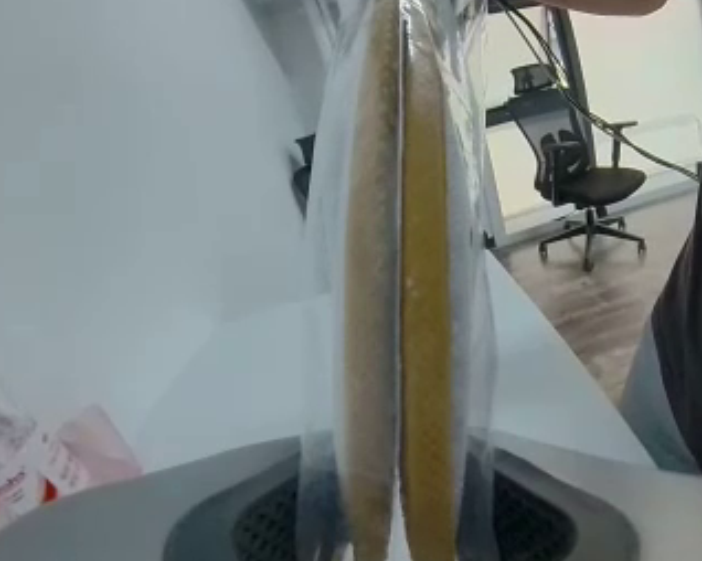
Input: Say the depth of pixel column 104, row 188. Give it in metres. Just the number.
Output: 0.496
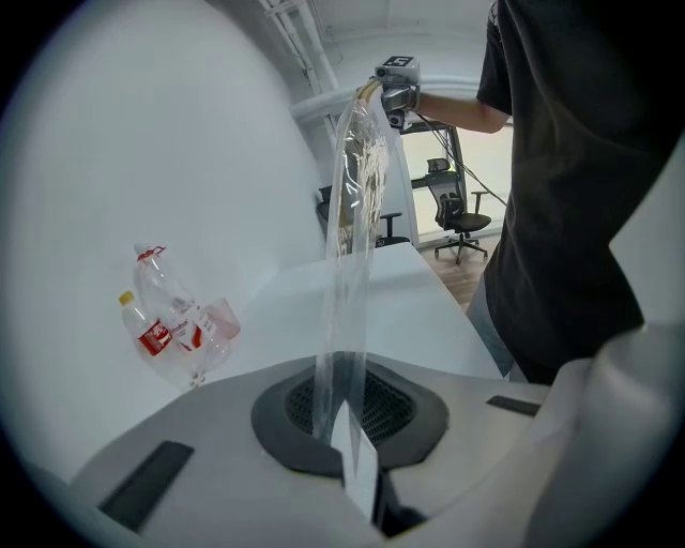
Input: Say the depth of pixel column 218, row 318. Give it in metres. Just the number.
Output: 0.350
